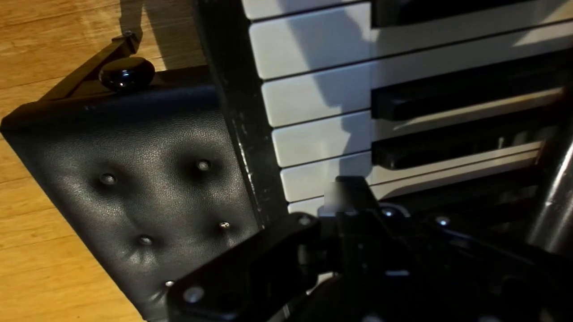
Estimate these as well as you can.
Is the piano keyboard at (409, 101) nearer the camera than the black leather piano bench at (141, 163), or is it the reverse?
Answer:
The piano keyboard is closer.
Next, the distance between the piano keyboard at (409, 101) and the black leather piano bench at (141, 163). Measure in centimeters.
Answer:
I'd say 43.5 centimeters.
